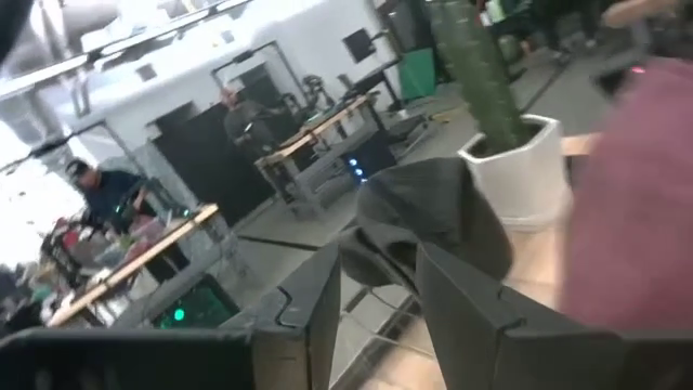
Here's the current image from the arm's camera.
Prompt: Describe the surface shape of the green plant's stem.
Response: Ridged lengthwise

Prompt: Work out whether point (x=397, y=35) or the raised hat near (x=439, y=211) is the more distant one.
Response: That's point (x=397, y=35).

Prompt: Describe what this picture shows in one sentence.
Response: A tilted, blurry view of a workshop shows a gripper holding a dark cap near a cactus in a white pot, with people standing at workbenches in the background.

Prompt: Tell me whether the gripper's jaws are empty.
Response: No, they hold dark fabric.

